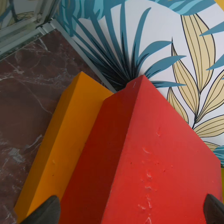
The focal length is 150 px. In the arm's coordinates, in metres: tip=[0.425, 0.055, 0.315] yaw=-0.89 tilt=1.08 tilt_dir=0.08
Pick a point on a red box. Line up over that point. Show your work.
Red box: at (148, 158)
Spot straight below the gripper: (41, 186)
Error right in the image ~ 0.097 m
Error up in the image ~ 0.036 m
Image right, in the arm's axes = (cos(yaw), sin(yaw)) = (cos(-0.89), sin(-0.89)) = (0.629, -0.777)
Image up, in the arm's axes = (-sin(yaw), cos(yaw)) = (0.777, 0.629)
Move = error right * image right + error up * image up = 0.097 * (0.629, -0.777) + 0.036 * (0.777, 0.629) = (0.089, -0.053) m
Target = tip + move = (0.425, 0.055) + (0.089, -0.053) = (0.514, 0.002) m
Length of the move = sqrt(0.089**2 + (-0.053)**2) = 0.104 m
Lined up before the move (within 0.02 m)? 0.104 >= 0.02, so no
